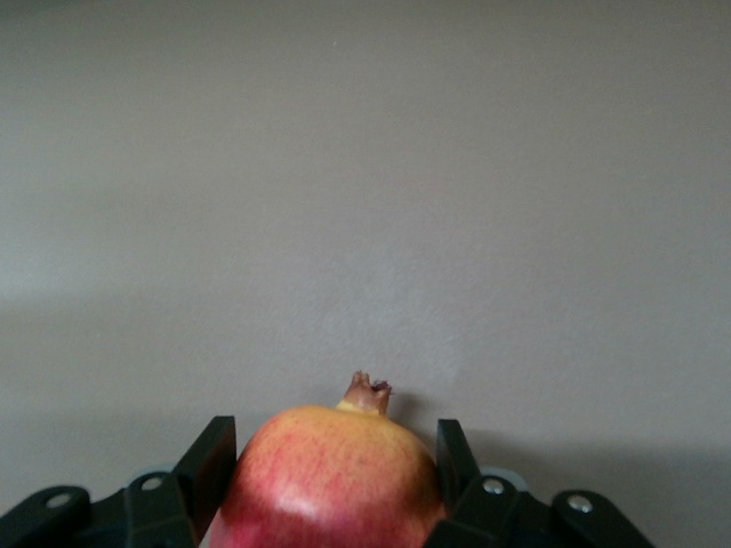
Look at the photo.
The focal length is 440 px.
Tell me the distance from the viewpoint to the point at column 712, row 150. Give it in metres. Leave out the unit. 0.182
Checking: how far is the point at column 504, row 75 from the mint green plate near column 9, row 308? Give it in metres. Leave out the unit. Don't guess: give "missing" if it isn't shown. missing
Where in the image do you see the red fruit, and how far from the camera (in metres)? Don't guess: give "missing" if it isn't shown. column 330, row 480, 0.124 metres
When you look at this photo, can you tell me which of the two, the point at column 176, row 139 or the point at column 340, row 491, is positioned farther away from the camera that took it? point at column 176, row 139
